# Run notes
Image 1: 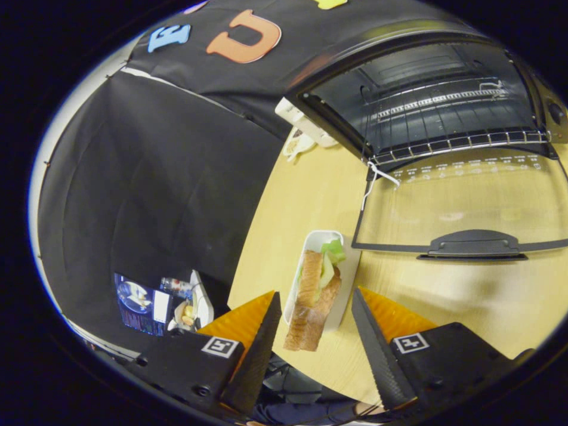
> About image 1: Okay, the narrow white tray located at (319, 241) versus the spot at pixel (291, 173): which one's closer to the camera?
The narrow white tray located at (319, 241)
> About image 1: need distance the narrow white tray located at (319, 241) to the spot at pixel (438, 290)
6.8 inches
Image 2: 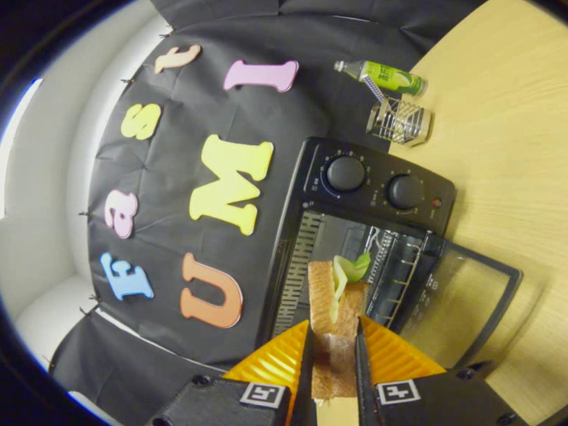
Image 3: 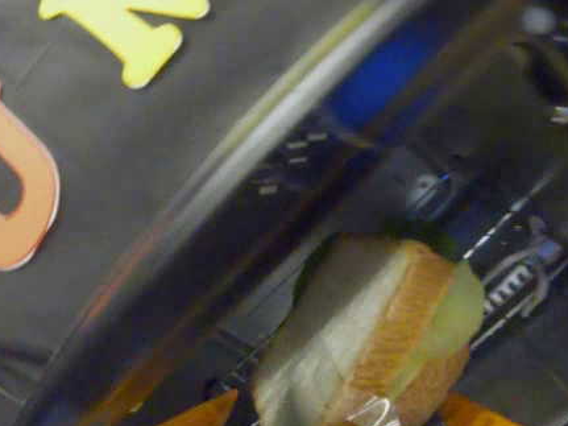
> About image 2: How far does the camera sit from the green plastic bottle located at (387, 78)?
14.8 inches
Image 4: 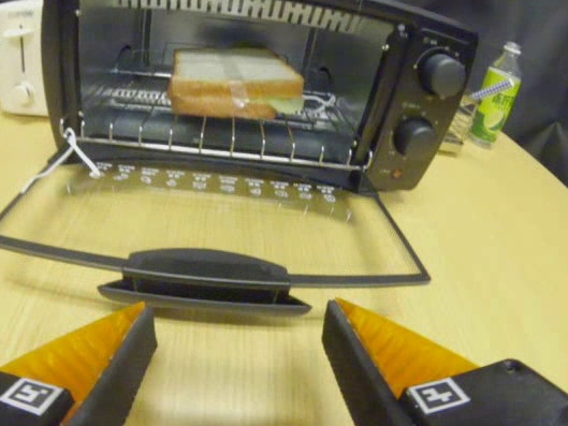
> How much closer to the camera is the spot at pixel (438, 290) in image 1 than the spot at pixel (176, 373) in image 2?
25.8 inches
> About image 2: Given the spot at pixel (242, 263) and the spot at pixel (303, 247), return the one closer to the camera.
The spot at pixel (303, 247)
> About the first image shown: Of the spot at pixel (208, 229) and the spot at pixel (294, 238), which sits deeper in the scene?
The spot at pixel (208, 229)
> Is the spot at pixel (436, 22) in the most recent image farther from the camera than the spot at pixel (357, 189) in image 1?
No
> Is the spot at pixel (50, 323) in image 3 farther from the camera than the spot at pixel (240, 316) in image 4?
Yes
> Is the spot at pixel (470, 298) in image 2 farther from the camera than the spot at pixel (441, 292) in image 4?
No
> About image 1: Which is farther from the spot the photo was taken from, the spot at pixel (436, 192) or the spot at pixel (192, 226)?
The spot at pixel (192, 226)
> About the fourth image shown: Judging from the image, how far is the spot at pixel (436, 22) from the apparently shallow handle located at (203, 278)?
10.0 inches
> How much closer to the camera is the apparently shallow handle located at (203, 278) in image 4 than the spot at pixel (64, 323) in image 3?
18.7 inches
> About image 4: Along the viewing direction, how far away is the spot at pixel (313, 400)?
6.4 inches
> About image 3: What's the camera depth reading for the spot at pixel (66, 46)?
22.6 inches
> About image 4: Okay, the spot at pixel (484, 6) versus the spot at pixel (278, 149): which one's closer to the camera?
The spot at pixel (278, 149)
